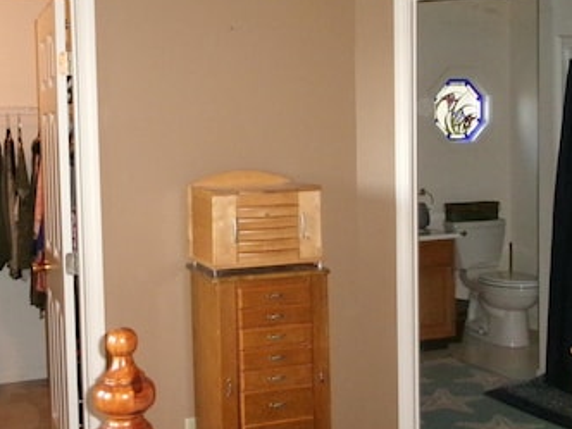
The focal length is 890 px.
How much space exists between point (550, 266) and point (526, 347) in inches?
35.4

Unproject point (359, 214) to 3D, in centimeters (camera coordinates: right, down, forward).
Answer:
(30, 0, 365)

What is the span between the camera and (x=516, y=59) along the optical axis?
20.0ft

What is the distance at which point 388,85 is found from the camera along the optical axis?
11.7 ft

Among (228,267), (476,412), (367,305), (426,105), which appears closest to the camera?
(228,267)

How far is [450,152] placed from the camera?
6.11m

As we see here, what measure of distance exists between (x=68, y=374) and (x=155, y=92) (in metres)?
1.12

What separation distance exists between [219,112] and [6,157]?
2018mm

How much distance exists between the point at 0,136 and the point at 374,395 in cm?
273

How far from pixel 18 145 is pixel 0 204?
0.36 metres

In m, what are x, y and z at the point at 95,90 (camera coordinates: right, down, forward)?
(-0.69, -0.45, 3.20)

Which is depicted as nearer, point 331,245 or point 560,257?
point 331,245

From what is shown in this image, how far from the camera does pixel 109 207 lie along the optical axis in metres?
3.28

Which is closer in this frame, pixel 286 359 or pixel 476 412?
pixel 286 359

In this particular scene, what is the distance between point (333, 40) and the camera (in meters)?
3.57

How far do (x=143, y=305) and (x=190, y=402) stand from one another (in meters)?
0.43

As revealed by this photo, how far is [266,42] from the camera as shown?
3.47m

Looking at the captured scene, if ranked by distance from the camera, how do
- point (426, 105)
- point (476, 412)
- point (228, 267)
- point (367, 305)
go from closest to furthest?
point (228, 267) < point (367, 305) < point (476, 412) < point (426, 105)

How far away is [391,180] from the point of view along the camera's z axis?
3.59m

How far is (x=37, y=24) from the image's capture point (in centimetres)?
379

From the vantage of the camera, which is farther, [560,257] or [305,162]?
[560,257]

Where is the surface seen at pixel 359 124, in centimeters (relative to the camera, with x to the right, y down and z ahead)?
(29, -36, 362)

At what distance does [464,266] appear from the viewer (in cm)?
609
